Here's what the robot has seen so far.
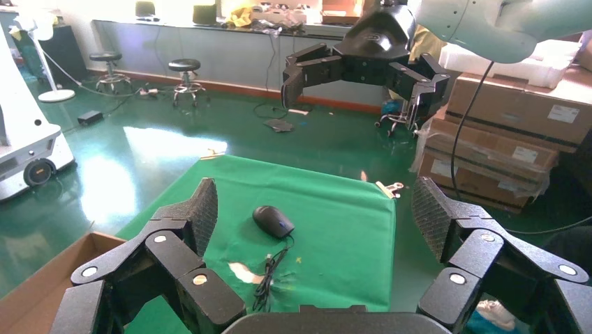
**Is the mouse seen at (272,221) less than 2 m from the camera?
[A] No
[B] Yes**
B

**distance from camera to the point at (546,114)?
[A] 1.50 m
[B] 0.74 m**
A

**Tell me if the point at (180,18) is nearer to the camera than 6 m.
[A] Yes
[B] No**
A

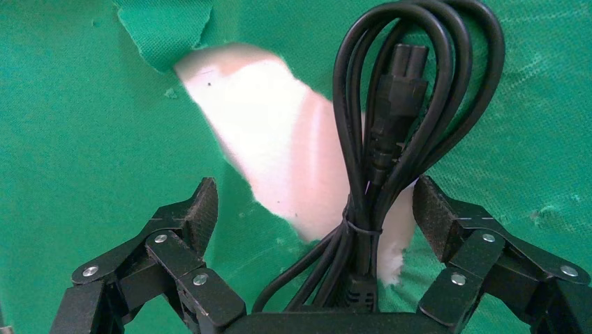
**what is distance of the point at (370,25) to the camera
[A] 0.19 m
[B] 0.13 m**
B

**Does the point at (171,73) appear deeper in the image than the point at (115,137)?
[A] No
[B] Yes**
A

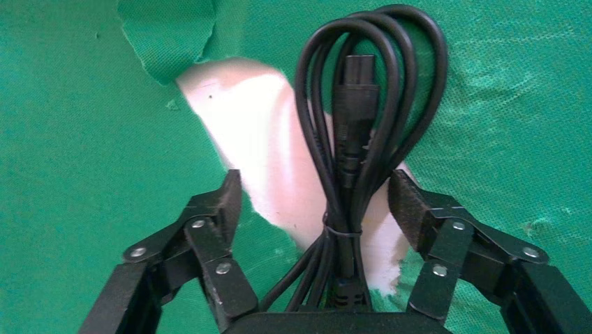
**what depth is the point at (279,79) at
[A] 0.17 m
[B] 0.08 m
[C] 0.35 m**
A

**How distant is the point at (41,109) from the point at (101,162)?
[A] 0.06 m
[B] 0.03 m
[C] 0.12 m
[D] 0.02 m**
A

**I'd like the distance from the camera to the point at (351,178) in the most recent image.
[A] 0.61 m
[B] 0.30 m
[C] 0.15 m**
C

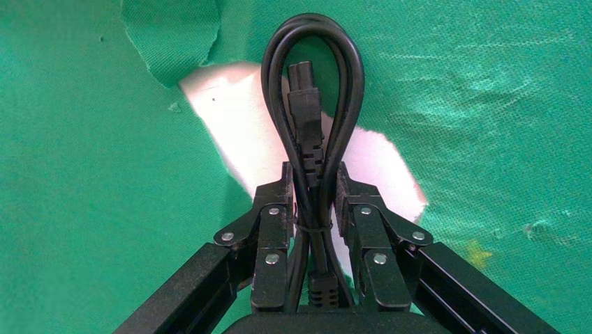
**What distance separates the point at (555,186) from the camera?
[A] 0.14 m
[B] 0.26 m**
A

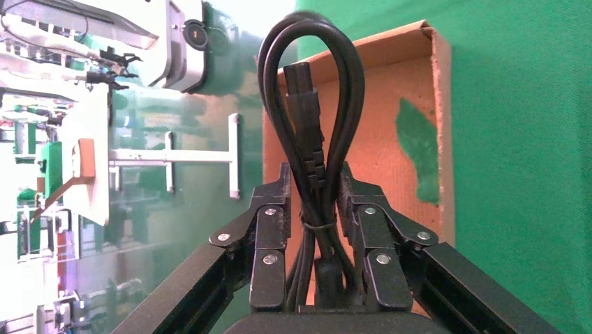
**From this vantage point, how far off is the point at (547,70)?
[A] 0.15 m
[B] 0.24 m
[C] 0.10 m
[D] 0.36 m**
B

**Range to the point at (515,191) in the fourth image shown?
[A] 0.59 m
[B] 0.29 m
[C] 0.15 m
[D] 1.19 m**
C

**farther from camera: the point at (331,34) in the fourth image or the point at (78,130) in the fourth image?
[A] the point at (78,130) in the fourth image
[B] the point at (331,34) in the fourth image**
A

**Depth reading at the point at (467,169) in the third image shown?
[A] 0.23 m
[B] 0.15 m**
B

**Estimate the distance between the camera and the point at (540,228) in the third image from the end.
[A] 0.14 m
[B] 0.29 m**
A

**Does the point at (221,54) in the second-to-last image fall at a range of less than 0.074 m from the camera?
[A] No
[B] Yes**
A

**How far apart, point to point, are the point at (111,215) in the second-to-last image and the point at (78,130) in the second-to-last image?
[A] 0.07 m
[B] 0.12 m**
A

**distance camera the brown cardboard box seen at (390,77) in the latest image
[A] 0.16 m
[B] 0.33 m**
B

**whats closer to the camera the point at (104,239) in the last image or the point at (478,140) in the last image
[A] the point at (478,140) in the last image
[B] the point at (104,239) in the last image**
A

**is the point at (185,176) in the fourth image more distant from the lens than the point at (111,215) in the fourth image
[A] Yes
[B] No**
B

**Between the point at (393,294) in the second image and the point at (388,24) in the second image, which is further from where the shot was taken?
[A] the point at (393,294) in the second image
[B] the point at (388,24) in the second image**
A

